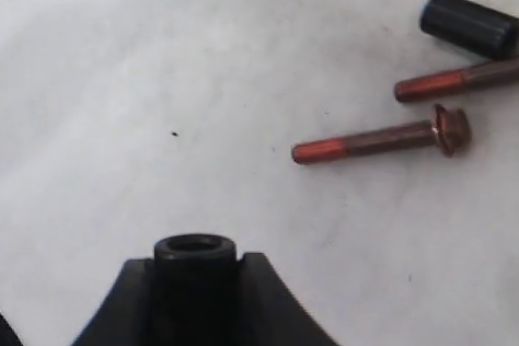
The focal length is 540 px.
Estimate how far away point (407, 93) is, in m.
0.23
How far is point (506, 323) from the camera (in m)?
0.19
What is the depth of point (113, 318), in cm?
9.2
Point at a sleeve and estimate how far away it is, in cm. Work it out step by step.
Pixel: (195, 336)
Opposite edges: (158, 326), (235, 326)
Size in the image = 235 − 158 = 77 px
Physical size ≈ 1.5 cm
Depth = focal length × physical size ÷ size in the image = 540 × 1.5 ÷ 77 = 10.5 cm
